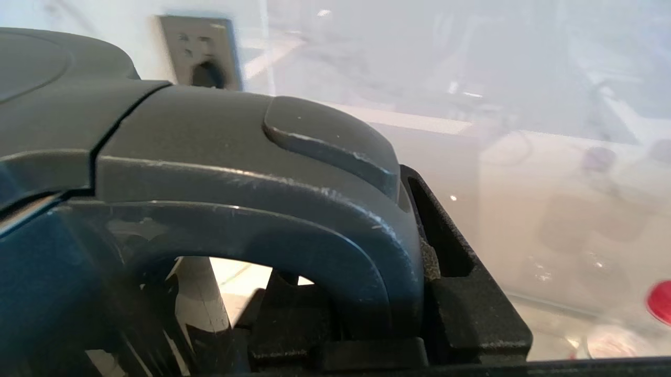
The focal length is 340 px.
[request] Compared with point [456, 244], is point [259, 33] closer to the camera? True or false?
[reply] False
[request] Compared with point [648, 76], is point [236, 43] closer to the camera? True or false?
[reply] False
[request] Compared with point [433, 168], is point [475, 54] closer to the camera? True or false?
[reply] True
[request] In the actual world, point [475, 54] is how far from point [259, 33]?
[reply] 20.1cm
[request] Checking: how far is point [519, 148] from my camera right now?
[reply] 30.1cm
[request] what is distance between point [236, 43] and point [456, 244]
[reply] 33.4cm
